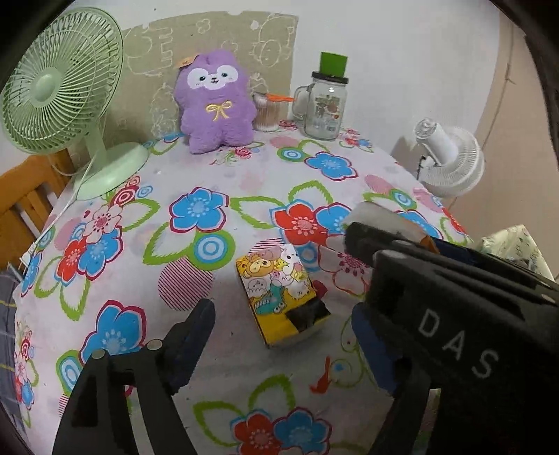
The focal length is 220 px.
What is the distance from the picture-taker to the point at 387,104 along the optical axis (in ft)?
1.664

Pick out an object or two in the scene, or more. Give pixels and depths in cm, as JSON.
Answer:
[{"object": "yellow cartoon tissue pack", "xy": [281, 298], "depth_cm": 15.1}, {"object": "purple plush toy", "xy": [217, 102], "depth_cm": 28.3}, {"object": "flowered tablecloth", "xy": [196, 214], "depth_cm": 23.3}]

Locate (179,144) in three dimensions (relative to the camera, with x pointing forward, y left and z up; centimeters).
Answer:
(35.4, 20.0, 19.7)

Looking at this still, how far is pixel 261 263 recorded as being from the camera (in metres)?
0.168

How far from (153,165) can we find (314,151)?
285mm

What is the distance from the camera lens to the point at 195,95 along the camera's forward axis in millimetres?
273

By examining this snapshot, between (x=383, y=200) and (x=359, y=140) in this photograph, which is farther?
(x=359, y=140)

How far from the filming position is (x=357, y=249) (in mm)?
105

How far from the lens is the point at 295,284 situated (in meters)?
0.159

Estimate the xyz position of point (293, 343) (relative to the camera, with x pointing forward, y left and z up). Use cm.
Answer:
(15.0, -0.9, -7.5)

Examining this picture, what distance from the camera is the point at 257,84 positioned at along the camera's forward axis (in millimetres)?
379

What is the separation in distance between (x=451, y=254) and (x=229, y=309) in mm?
164

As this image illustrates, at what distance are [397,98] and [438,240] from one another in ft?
2.168

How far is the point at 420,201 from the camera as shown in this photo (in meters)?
0.296

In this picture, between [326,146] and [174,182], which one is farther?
[326,146]

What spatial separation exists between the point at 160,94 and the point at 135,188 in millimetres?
235

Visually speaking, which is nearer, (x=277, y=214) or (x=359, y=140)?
(x=277, y=214)

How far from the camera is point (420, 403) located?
41 millimetres
